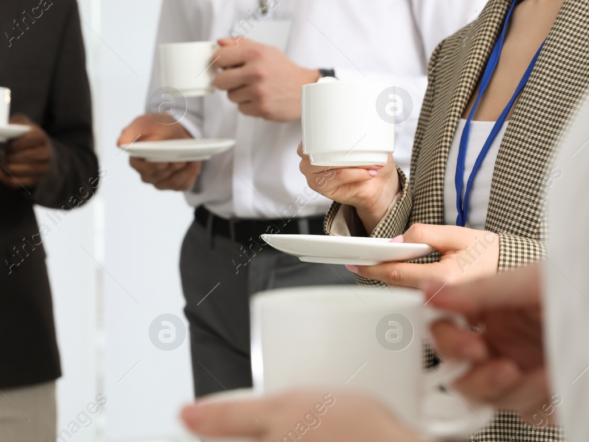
The blazer lapel located at 463,84 lies at a distance from the blue lanyard located at 499,122 of about 7cm.
Between the blazer lapel located at 463,84 and the white saucer located at 344,249, the object deeper in the scene is the blazer lapel.
The estimate for the length of the white saucer located at 344,249 is 13cm.
